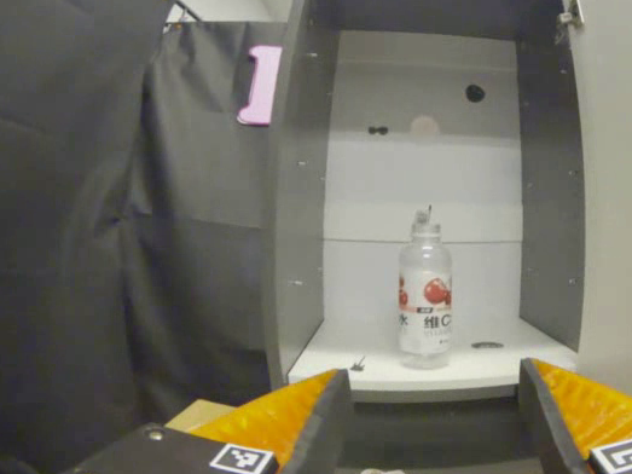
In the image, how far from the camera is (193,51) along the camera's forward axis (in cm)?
128.7

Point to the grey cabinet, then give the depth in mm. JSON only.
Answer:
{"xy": [296, 209], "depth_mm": 505}

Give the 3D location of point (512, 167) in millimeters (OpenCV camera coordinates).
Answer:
(375, -145, 657)

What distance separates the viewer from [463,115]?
676 millimetres

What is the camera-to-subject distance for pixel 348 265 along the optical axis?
71.6 cm

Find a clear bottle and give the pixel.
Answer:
[425,294]

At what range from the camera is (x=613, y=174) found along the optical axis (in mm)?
318

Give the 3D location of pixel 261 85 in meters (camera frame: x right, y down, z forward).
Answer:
(-0.221, -0.598, 1.287)

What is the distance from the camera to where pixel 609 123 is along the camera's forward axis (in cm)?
31.5

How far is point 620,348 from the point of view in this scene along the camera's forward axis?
11.68 inches

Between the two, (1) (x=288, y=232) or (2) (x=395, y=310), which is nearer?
(1) (x=288, y=232)

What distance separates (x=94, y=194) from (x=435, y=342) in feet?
3.436

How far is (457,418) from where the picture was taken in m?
0.433

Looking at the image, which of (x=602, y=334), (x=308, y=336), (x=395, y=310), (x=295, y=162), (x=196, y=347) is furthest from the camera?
(x=196, y=347)

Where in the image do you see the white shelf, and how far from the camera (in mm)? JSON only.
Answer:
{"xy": [375, 368], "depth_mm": 479}

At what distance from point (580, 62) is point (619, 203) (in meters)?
0.230

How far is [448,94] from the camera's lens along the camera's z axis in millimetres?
681

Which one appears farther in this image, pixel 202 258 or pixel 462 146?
pixel 202 258

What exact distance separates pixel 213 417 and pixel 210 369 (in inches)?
8.14

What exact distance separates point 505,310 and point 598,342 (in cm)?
33.0
